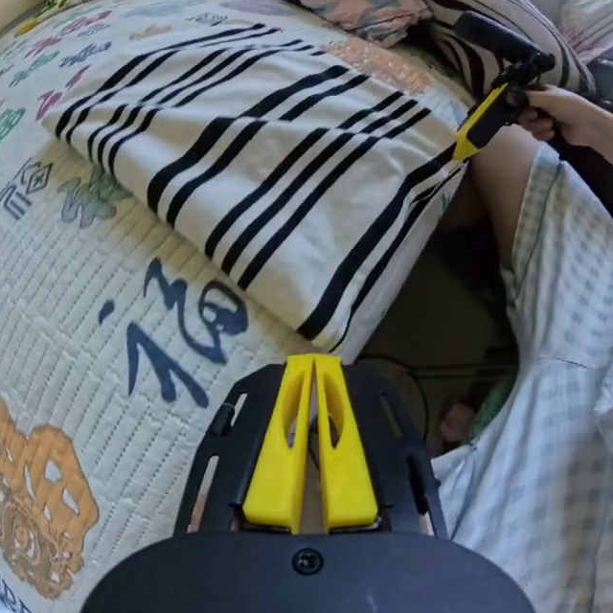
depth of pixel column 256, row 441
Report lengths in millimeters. 74 mm
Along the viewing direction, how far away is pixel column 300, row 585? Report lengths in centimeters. 3.3 cm
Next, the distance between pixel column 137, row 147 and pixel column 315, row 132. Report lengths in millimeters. 130 mm
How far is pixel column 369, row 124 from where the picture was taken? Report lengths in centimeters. 21.0 cm
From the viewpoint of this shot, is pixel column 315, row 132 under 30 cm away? yes
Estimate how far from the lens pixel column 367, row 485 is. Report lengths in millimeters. 59 mm
